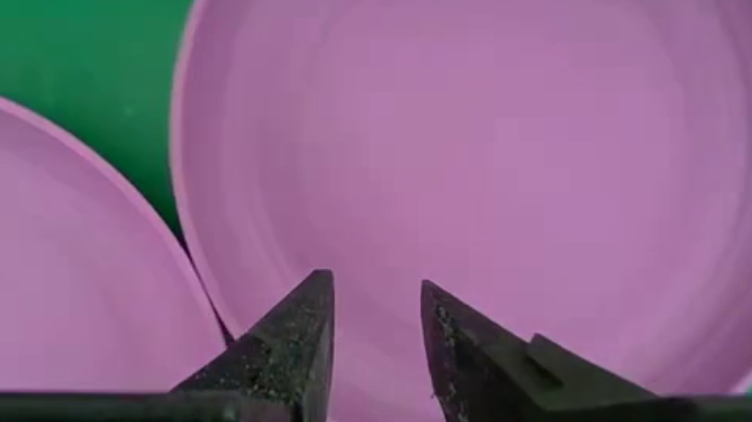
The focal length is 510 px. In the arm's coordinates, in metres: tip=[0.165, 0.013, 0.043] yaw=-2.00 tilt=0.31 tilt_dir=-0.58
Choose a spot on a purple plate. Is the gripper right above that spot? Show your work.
Purple plate: pixel (8, 282)
Going straight down, the gripper lands at: (346, 253)
Offset right in the image: about -0.101 m
Offset up in the image: about -0.008 m
Image right, in the arm's axes = (cos(yaw), sin(yaw)) = (cos(-2.00), sin(-2.00)) = (-0.416, -0.909)
Image up, in the arm's axes = (-sin(yaw), cos(yaw)) = (0.909, -0.416)
Move = offset right * image right + offset up * image up = -0.101 * (-0.416, -0.909) + (-0.008) * (0.909, -0.416) = (0.035, 0.095) m
Target = tip + move = (0.165, 0.013) + (0.035, 0.095) = (0.200, 0.108) m
Length of the move = sqrt(0.035^2 + 0.095^2) = 0.101 m
Lined up (within 0.02 m)? 0.101 >= 0.02, so no
